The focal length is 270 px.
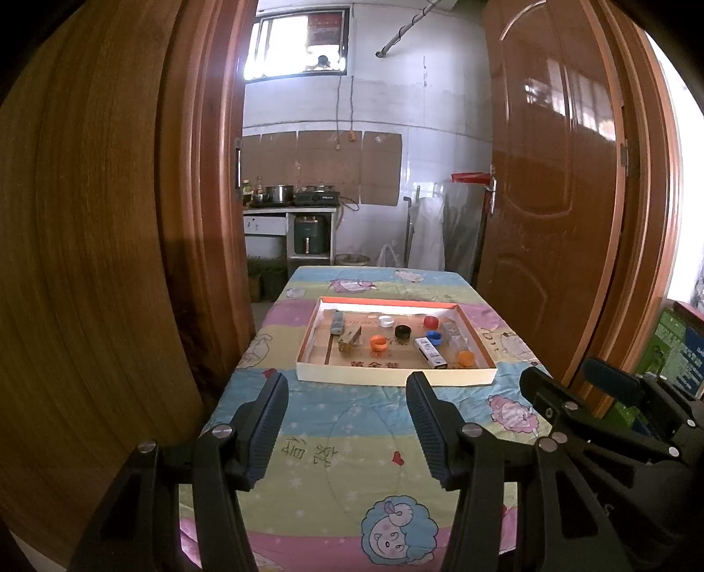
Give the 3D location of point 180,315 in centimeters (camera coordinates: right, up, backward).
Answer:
(-23.2, -1.0, -31.9)

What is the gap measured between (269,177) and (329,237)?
84.9 cm

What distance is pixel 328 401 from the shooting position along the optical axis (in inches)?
13.52

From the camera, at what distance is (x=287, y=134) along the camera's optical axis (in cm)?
196.2

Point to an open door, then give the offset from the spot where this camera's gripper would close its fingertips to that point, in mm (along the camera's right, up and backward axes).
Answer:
(550, 197), offset (665, 399, -524)

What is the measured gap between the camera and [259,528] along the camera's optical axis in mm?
178

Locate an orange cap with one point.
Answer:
[465, 358]

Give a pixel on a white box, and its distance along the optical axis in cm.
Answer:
(430, 352), 42.6 cm

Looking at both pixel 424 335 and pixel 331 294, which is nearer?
pixel 424 335

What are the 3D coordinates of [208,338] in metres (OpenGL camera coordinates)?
(-0.202, -0.043, -0.349)

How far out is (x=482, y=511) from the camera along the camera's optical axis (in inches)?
1.77

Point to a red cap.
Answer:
(431,320)

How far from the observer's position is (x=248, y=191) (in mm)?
2125

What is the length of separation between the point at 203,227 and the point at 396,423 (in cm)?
34.9

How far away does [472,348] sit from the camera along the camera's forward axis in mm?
451

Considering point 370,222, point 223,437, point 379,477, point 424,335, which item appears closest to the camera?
point 223,437

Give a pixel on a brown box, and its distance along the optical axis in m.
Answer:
(349, 342), 0.443 m

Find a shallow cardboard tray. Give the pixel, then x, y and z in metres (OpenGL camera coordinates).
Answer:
[391, 378], at (0.059, -0.098, -0.367)

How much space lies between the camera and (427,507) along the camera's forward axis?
0.21 metres

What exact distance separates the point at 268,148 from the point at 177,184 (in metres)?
2.22

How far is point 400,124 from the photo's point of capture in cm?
191.1

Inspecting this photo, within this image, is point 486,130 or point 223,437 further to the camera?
point 486,130

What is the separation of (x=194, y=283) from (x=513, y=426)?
0.47 meters
